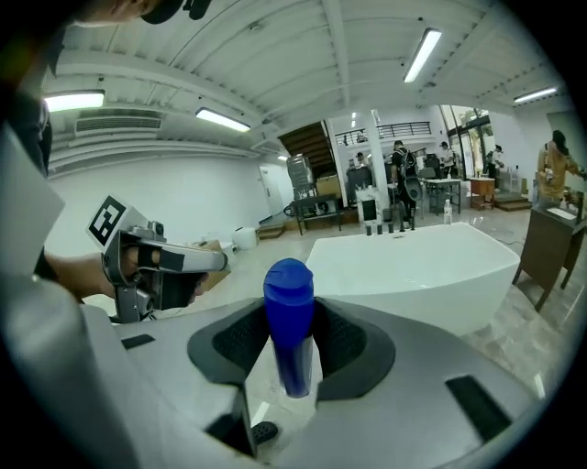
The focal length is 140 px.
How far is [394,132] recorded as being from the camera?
5.588 metres

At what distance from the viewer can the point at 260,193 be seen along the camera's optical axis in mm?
4751

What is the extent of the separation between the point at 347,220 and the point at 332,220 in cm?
37.1

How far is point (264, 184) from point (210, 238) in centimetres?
305.7

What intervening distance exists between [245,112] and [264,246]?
2903mm

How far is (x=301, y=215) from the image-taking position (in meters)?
3.651

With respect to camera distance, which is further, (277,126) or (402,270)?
(277,126)

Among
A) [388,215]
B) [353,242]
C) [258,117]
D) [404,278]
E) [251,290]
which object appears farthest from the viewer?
[388,215]

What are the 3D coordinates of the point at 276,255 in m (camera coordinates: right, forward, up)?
(-0.312, 2.622, -0.450)

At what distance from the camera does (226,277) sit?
2229 millimetres

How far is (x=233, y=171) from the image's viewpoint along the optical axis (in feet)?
11.967

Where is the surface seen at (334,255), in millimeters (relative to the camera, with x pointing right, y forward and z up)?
(311, 1007, -176)

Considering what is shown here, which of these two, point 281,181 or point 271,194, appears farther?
point 281,181

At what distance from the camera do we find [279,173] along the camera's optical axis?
5773mm

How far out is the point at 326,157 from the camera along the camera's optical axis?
4.190 m

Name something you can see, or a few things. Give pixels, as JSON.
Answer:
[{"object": "blue bottle", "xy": [288, 301]}]

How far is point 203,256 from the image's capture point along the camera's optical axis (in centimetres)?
14.5

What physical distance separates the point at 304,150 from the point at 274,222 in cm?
245.2
